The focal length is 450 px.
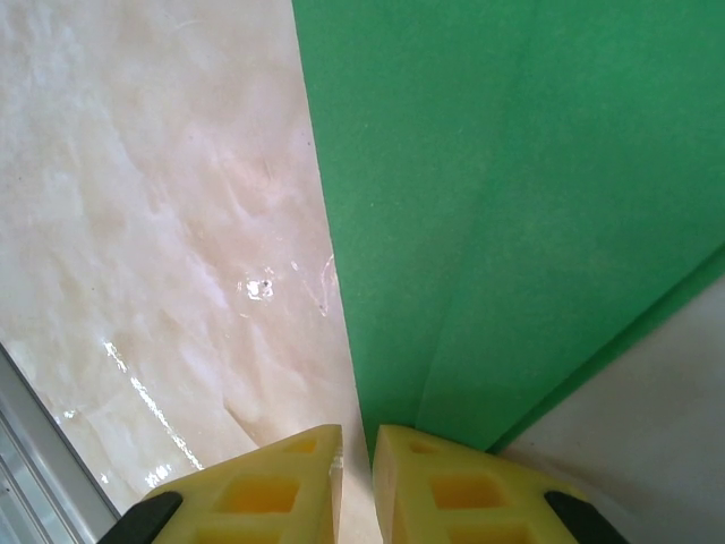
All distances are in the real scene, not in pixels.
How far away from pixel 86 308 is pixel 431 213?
0.13 metres

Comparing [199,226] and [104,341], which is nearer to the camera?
[199,226]

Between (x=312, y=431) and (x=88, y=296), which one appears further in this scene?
(x=88, y=296)

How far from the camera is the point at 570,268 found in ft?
0.22

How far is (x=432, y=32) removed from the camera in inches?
2.81

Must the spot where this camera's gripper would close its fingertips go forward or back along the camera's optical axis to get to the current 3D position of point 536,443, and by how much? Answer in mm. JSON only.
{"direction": "back", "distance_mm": 19}

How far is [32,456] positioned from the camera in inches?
7.93

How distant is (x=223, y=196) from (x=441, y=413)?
68mm

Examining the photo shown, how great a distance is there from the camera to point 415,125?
0.249 ft

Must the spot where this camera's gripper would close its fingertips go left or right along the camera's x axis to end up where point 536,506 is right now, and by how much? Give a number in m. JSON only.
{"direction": "right", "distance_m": 0.023}

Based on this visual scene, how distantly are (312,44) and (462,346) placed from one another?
0.206 ft

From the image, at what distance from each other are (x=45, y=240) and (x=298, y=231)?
117 mm

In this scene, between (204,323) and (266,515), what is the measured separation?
67 millimetres

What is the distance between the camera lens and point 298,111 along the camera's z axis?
91 millimetres

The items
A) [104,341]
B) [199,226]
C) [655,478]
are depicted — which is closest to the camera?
[655,478]

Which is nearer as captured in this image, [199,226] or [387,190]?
[387,190]

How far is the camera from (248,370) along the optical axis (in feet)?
0.36

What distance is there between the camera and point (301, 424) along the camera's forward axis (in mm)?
103

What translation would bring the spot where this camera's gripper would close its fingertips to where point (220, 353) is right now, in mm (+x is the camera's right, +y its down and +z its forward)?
(-37, -16, 21)

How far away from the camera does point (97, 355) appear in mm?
149

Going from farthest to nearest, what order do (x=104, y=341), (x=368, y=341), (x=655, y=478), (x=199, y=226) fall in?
1. (x=104, y=341)
2. (x=199, y=226)
3. (x=368, y=341)
4. (x=655, y=478)

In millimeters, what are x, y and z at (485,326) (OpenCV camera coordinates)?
(21, 8, 75)

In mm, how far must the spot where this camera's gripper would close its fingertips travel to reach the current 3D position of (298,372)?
22

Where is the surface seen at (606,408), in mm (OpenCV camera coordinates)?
(37, 20, 68)

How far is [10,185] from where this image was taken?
0.17m

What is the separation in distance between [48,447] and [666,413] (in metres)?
0.24

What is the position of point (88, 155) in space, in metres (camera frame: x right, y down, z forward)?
(-0.083, -0.037, 0.133)
